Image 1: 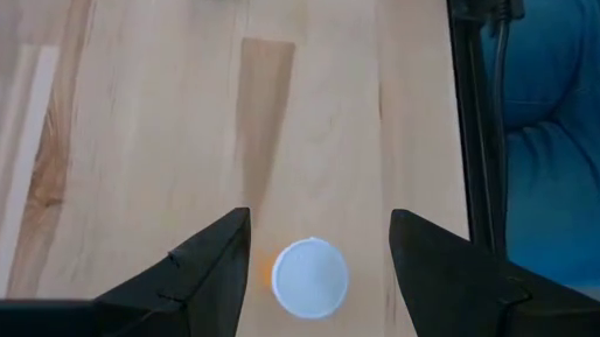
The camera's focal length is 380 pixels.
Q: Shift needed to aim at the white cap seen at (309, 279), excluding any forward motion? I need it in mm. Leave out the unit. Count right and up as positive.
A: (-4, -27)
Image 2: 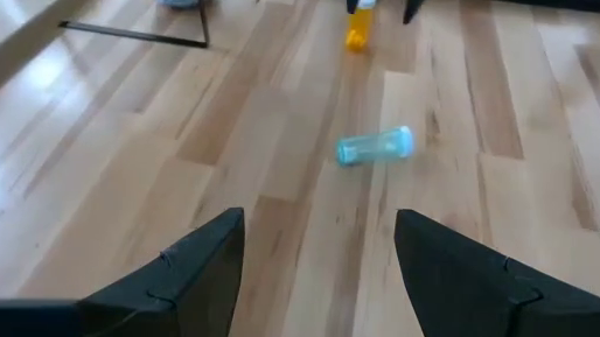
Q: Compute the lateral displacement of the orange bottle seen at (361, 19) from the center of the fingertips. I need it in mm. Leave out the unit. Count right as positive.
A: 63
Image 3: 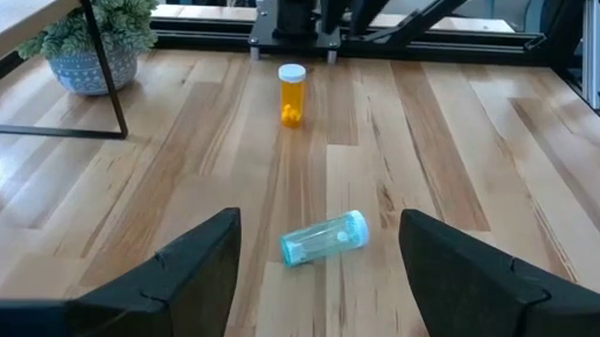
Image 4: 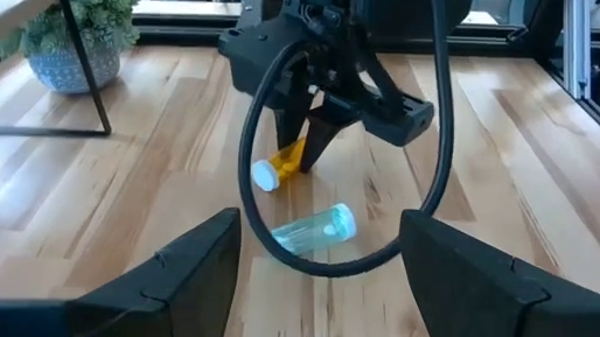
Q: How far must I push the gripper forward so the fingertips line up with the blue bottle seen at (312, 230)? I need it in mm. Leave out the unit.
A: 146
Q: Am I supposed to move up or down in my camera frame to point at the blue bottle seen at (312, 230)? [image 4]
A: down
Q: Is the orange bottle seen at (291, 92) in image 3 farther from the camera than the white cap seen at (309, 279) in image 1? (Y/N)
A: Y
